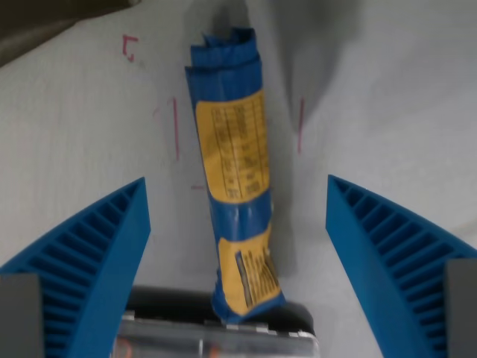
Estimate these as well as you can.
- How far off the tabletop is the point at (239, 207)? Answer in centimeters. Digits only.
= 3.4
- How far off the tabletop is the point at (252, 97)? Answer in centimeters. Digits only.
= 3.4
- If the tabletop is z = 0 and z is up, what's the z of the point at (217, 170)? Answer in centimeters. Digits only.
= 3.2
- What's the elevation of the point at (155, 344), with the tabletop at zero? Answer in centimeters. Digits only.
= 2.0
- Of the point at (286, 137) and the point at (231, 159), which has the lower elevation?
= point at (286, 137)
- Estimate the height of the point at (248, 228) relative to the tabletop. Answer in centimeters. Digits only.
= 3.3
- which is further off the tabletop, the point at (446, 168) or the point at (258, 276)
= point at (258, 276)
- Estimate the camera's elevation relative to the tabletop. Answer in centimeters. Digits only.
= 22.6
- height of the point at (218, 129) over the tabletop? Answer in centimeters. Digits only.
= 3.3
